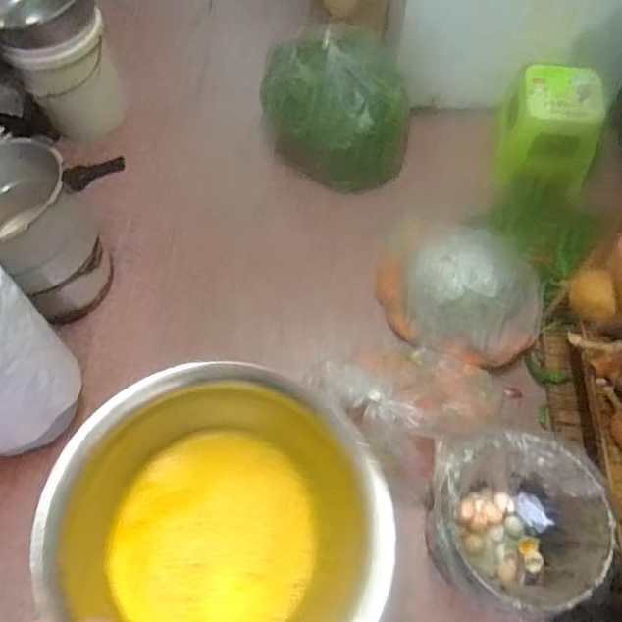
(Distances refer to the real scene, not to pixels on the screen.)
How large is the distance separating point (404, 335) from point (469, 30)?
0.93m

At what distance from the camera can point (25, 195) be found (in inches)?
60.80

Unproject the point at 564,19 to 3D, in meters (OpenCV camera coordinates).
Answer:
(0.726, -0.835, 1.612)

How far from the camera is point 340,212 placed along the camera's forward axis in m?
1.68

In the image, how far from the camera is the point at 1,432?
3.866ft

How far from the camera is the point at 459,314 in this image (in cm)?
137.4

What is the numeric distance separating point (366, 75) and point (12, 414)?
4.151 ft

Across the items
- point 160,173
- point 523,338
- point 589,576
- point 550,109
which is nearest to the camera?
point 589,576

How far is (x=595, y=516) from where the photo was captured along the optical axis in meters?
1.06

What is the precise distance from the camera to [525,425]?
1.37m

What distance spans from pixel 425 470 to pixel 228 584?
0.75 metres

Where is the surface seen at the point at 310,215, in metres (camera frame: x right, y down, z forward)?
(-0.001, -0.286, 1.685)

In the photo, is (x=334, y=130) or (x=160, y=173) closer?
(x=334, y=130)

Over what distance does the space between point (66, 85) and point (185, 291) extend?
73.2cm

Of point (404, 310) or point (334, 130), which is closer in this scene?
point (404, 310)

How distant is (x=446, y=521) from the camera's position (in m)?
1.03

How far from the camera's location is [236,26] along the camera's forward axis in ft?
6.58

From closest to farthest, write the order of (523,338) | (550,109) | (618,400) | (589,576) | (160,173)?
(589,576) → (618,400) → (523,338) → (550,109) → (160,173)

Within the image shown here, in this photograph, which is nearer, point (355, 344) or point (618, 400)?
point (618, 400)

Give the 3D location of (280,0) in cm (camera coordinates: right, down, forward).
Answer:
(-11.3, -113.6, 206.0)

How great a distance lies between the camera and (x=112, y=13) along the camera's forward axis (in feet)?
6.44

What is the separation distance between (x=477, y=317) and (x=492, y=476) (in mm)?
391

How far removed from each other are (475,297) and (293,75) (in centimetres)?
84.1
